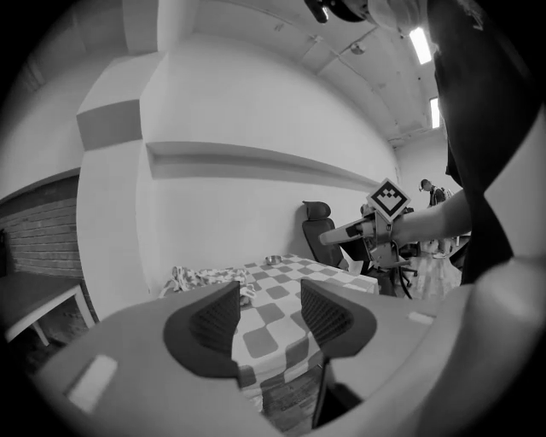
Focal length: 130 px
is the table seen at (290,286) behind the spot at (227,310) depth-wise Yes.
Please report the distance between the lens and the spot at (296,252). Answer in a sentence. The spot at (296,252) is at a depth of 1.02m.
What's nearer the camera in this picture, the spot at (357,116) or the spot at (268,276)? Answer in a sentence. Of the two, the spot at (357,116) and the spot at (268,276), the one nearest the camera is the spot at (268,276).
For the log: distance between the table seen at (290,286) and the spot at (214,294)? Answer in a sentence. Going straight from the table seen at (290,286) to the spot at (214,294) covers 0.47m.
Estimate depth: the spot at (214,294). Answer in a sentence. From the viewpoint of this photo, the spot at (214,294) is 0.08m away.
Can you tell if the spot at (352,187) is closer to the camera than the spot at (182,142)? No.
